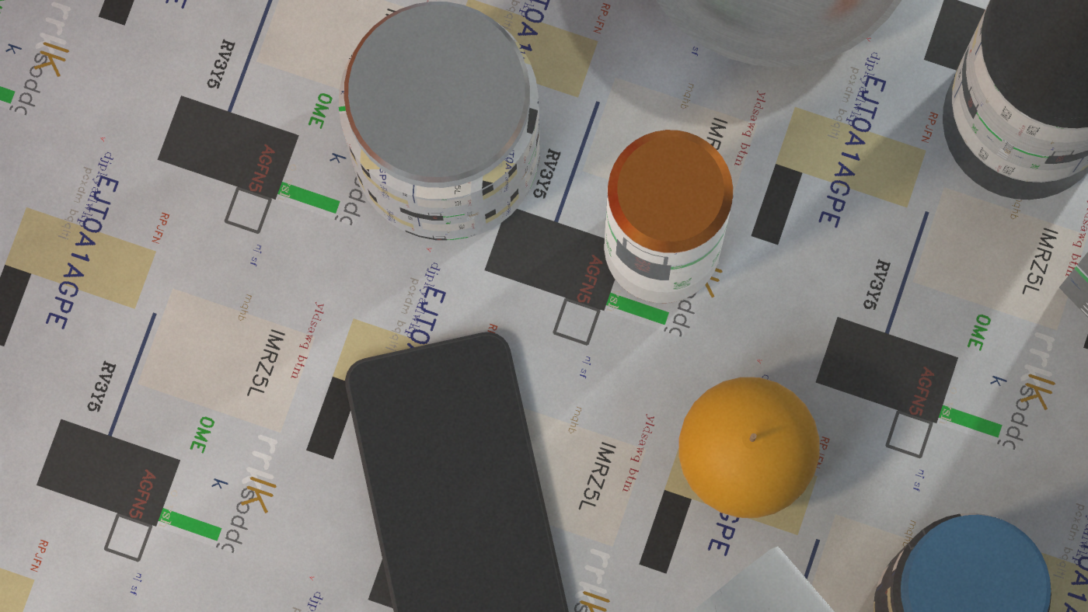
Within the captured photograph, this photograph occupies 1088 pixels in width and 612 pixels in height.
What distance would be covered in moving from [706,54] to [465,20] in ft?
0.537

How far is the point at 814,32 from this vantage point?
5.195 feet

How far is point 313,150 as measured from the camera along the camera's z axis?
62.47 inches

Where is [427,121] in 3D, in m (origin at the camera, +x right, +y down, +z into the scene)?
(-0.050, -0.079, 1.464)

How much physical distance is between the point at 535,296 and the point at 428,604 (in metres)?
0.150

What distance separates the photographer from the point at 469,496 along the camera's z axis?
155.1 centimetres

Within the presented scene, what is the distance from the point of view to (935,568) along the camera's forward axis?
143.3 cm

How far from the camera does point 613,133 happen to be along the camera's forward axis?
1.587 meters

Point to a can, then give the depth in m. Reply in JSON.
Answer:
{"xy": [667, 215], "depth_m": 1.444}

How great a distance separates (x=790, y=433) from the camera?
1.509 metres

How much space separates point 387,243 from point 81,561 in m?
0.201

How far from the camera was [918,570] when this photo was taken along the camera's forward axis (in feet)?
4.702

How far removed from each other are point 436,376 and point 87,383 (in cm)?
16.0

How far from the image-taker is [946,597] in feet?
4.696

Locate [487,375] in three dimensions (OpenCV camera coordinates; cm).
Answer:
(-2.6, 3.2, 156.0)
